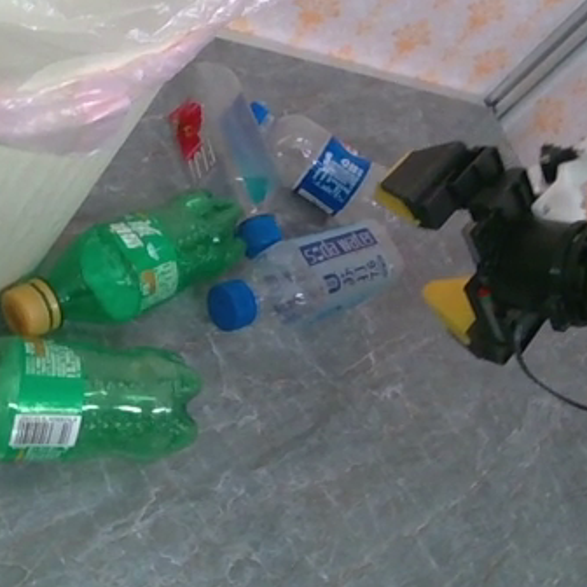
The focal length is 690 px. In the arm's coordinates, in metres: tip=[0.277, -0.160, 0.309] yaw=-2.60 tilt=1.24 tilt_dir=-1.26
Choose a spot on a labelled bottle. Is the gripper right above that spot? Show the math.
Labelled bottle: at (313, 276)
Going straight down, the gripper lands: below the picture
Offset right in the picture: about 0.167 m
Offset up in the picture: about 0.247 m
Picture right, in the arm's axes = (cos(yaw), sin(yaw)) = (cos(-2.60), sin(-2.60)) = (-0.857, -0.516)
Picture up, in the arm's axes = (-sin(yaw), cos(yaw)) = (0.516, -0.857)
Move = offset right * picture right + offset up * picture up = 0.167 * (-0.857, -0.516) + 0.247 * (0.516, -0.857) = (-0.016, -0.298) m
Goal = tip + move = (0.277, -0.160) + (-0.016, -0.298) = (0.261, -0.458) m
Distance to move = sqrt((-0.016)^2 + (-0.298)^2) = 0.298 m
Lined up (within 0.02 m)? 0.298 >= 0.02, so no
